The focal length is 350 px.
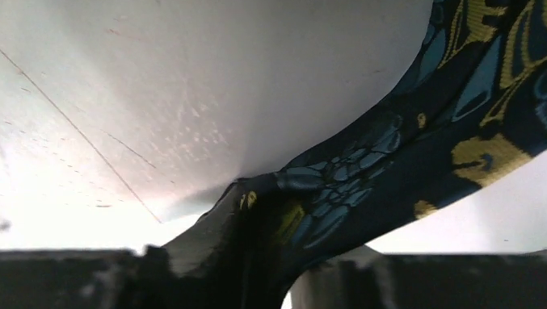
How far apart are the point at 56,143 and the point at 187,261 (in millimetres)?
101

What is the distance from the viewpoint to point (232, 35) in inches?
4.42

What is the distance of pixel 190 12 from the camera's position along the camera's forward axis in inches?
4.26

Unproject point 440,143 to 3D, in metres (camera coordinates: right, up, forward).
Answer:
(0.038, 0.003, 0.079)

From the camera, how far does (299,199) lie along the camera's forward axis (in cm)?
11.9

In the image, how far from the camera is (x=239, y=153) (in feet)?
0.460

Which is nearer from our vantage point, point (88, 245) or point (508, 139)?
point (508, 139)

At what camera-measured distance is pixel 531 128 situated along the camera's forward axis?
0.061 metres

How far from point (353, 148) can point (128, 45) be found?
8.4 cm

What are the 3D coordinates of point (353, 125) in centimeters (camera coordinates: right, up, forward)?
(2.9, 1.1, 12.8)

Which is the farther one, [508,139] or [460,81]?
[460,81]

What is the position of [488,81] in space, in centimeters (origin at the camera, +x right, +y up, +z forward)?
(4.7, 1.6, 7.7)

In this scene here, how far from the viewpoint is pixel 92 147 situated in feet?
0.461

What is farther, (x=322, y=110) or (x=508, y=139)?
(x=322, y=110)

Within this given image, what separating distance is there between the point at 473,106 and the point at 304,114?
61 mm

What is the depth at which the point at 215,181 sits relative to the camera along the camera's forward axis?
5.89 inches

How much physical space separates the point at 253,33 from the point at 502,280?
9.8 cm

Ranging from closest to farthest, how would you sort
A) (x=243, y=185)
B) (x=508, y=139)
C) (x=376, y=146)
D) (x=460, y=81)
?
(x=508, y=139) < (x=460, y=81) < (x=376, y=146) < (x=243, y=185)

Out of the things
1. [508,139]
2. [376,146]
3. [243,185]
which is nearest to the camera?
[508,139]

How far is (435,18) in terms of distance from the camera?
10.5 centimetres

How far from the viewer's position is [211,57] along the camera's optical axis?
4.60 inches

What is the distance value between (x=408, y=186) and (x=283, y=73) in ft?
0.199

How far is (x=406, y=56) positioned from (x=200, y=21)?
68 mm
